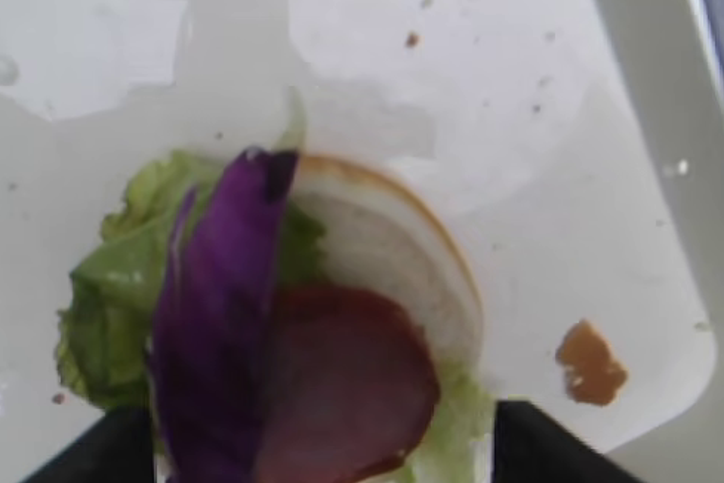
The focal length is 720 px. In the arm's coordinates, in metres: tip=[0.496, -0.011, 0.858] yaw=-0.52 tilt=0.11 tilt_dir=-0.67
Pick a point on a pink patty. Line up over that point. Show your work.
Pink patty: at (341, 391)
Spot straight below the gripper: (308, 370)
Gap right in the picture ≈ 0.007 m
Gap up in the picture ≈ -0.006 m
Picture right, in the arm's axes = (cos(yaw), sin(yaw)) = (cos(-0.52), sin(-0.52)) = (0.868, -0.497)
Picture up, in the arm's axes = (-sin(yaw), cos(yaw)) = (0.497, 0.868)
Move = gap right × picture right + gap up × picture up = 0.007 × (0.868, -0.497) + (-0.006) × (0.497, 0.868) = (0.003, -0.009) m
Goal = tip + move = (0.496, -0.011) + (0.003, -0.009) = (0.499, -0.020) m
Length of the move = √(0.003² + (-0.009)²) = 0.009 m
Lined up to begin with (within 0.02 m)? 0.009 < 0.02, so yes
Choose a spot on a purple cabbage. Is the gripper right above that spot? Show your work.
Purple cabbage: at (216, 345)
Spot straight below the gripper: (308, 370)
Gap right in the picture ≈ -0.018 m
Gap up in the picture ≈ 0.009 m
Picture right, in the arm's axes = (cos(yaw), sin(yaw)) = (cos(-0.52), sin(-0.52)) = (0.868, -0.497)
Picture up, in the arm's axes = (-sin(yaw), cos(yaw)) = (0.497, 0.868)
Move = gap right × picture right + gap up × picture up = -0.018 × (0.868, -0.497) + 0.009 × (0.497, 0.868) = (-0.011, 0.017) m
Goal = tip + move = (0.496, -0.011) + (-0.011, 0.017) = (0.485, 0.006) m
Length of the move = √((-0.011)² + 0.017²) = 0.02025 m
Lined up (within 0.02 m)? 0.02025 ≥ 0.02, so no
